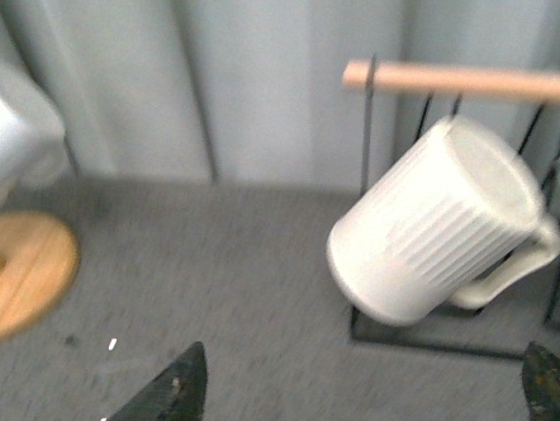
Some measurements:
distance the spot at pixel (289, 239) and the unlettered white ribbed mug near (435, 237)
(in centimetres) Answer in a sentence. A straight line from the spot at pixel (289, 239) to the unlettered white ribbed mug near (435, 237) would be 19.5 cm long.
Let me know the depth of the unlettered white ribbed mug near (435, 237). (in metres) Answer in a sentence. The camera is separated from the unlettered white ribbed mug near (435, 237) by 0.247 m.
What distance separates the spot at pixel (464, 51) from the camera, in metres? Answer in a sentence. In this image, the depth of the spot at pixel (464, 51) is roughly 0.373 m.
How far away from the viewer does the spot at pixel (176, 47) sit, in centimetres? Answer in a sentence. The spot at pixel (176, 47) lies at roughly 40.6 cm from the camera.
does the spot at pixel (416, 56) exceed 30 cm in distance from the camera Yes
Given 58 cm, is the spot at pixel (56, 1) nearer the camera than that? Yes
